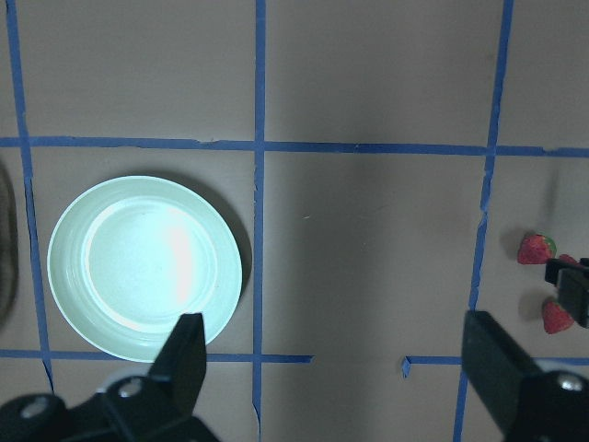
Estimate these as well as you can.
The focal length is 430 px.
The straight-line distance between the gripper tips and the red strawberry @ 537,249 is 35.9 centimetres.
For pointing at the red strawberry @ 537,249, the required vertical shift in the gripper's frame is down.
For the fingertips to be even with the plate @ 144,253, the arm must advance 28.3 centimetres.
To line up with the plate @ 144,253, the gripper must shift left.
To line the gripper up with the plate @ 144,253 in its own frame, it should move 18.4 centimetres left and 5.8 centimetres down.
